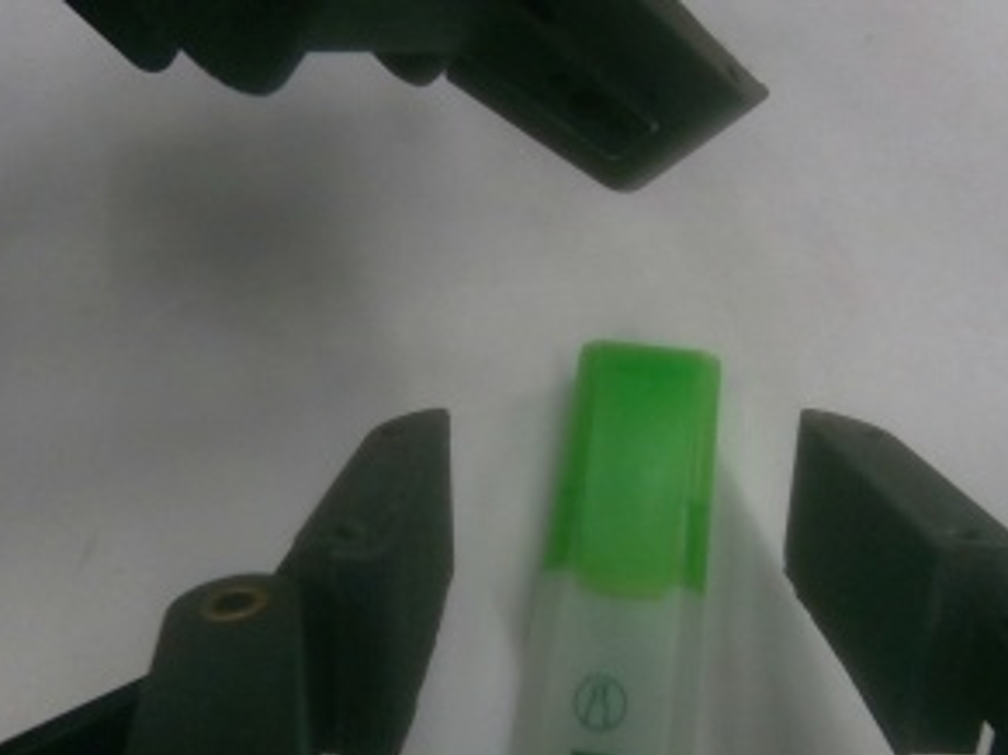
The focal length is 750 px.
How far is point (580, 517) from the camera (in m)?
0.123
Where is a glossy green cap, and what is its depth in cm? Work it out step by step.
Position in the image: (632, 521)
Opposite edges: (623, 595), (645, 347)
Apparent size = √((645 - 623)² + (595 - 347)²) = 249 px
Real size ≈ 4.3 cm
Depth = focal length · real size / apparent size = 750 · 4.3 / 249 = 13.0 cm
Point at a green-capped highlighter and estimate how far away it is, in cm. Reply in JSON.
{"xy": [621, 573], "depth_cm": 11.9}
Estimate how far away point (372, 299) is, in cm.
15.0
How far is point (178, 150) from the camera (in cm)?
17.1
